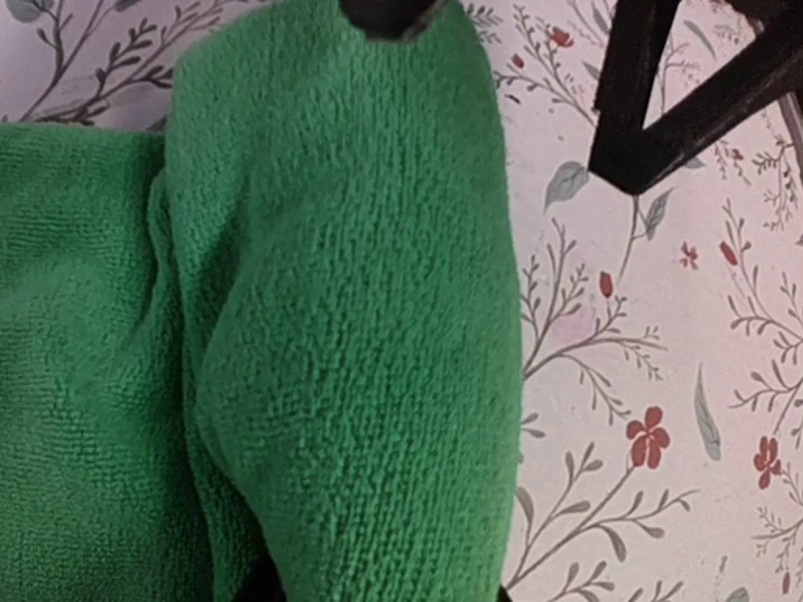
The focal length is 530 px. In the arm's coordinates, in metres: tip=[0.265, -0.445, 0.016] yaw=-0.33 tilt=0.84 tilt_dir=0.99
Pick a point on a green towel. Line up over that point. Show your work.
Green towel: pixel (183, 326)
Spot straight below the gripper: (352, 531)
Gap right in the image ≈ -0.039 m
Gap up in the image ≈ 0.042 m
Image right, in the arm's axes = (cos(yaw), sin(yaw)) = (cos(-0.33), sin(-0.33)) = (0.946, -0.324)
Image up, in the arm's axes = (-sin(yaw), cos(yaw)) = (0.324, 0.946)
Move = gap right × image right + gap up × image up = -0.039 × (0.946, -0.324) + 0.042 × (0.324, 0.946) = (-0.023, 0.052) m
Target = tip + move = (0.265, -0.445) + (-0.023, 0.052) = (0.242, -0.393) m
Distance to move = √((-0.023)² + 0.052²) = 0.057 m
Lined up to begin with (within 0.02 m)? 0.057 ≥ 0.02, so no
